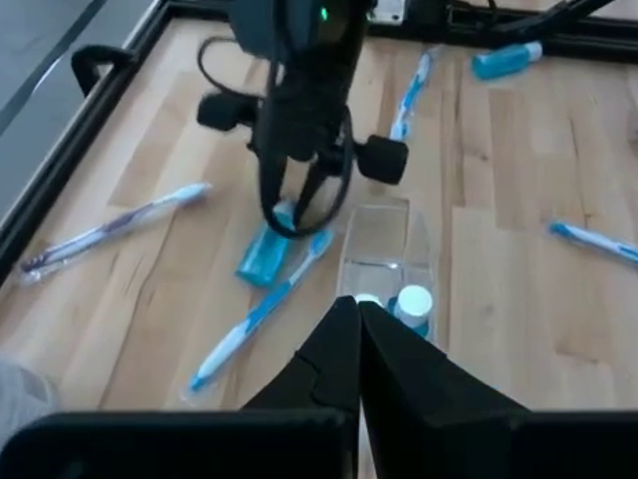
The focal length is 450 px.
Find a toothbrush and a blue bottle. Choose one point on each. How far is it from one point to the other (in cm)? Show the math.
Toothbrush: pixel (236, 337), depth ≈ 36.9 cm
Blue bottle: pixel (503, 62), depth ≈ 56.0 cm
Difference in the image plane ≈ 42.8 cm
Depth difference = 56.0 - 36.9 = 19.1 cm
Total distance = √(difference in the image plane² + depth difference²) = √(42.8² + 19.1²) = 46.9 cm
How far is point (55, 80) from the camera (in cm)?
193.8
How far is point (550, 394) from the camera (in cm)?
35.2
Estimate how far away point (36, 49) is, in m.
2.001
